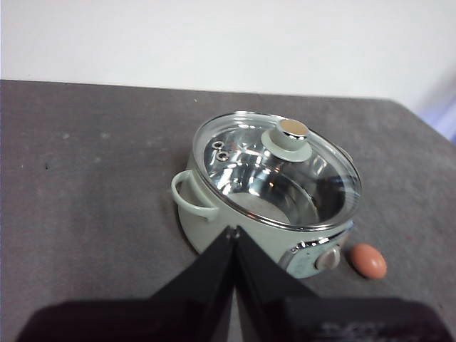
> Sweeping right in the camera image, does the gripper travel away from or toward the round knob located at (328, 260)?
toward
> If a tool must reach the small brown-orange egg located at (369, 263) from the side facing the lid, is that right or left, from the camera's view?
left
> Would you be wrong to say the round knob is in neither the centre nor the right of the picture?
yes
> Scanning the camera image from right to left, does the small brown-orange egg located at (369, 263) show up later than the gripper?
no
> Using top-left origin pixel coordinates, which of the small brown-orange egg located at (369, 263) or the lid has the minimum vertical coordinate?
the lid
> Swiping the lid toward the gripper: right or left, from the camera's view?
left
